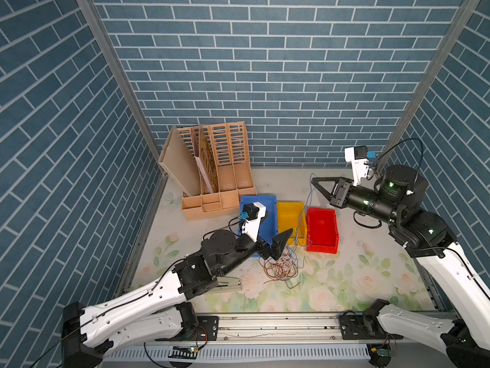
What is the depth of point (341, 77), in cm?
89.6
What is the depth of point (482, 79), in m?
0.685
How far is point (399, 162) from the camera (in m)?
1.106
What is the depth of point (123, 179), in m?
0.911
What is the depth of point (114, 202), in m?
0.849
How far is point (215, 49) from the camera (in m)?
0.820
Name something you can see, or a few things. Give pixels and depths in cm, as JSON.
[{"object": "pink framed printed board", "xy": [203, 162], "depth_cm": 90.4}, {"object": "peach desk file organizer", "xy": [216, 156], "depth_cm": 116.1}, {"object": "small green circuit board", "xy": [384, 352], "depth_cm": 71.8}, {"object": "beige folder board", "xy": [176, 156], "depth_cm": 99.0}]
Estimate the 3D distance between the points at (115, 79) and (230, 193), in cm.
62.7
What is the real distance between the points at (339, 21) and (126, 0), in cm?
69.0
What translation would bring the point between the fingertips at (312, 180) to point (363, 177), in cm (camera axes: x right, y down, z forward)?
10.3, -0.4, -6.3
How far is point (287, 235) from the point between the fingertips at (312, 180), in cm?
15.7
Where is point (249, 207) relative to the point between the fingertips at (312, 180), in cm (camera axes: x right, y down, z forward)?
-15.8, 6.5, -5.9
